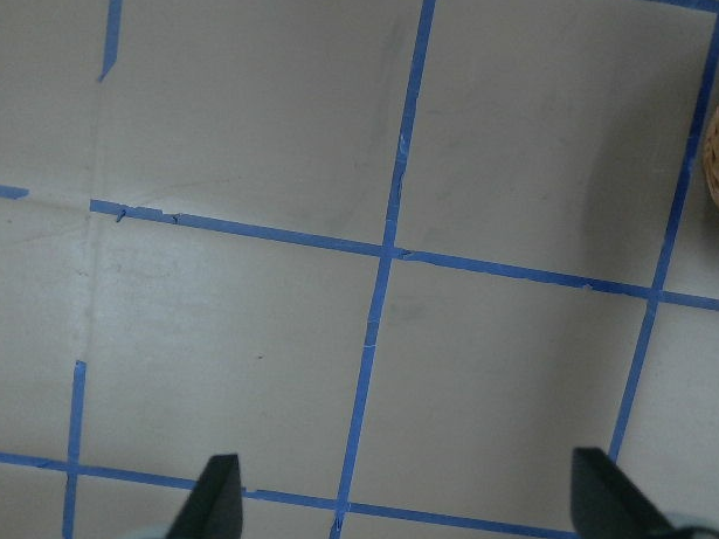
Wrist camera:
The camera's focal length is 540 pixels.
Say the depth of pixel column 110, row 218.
Depth: 0.453 m.
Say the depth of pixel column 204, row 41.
Depth: 0.430 m.
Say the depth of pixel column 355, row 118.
Depth: 0.441 m.
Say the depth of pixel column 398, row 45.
Depth: 0.432 m.
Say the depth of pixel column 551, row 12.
Depth: 0.429 m.
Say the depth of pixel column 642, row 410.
Depth: 0.488 m.
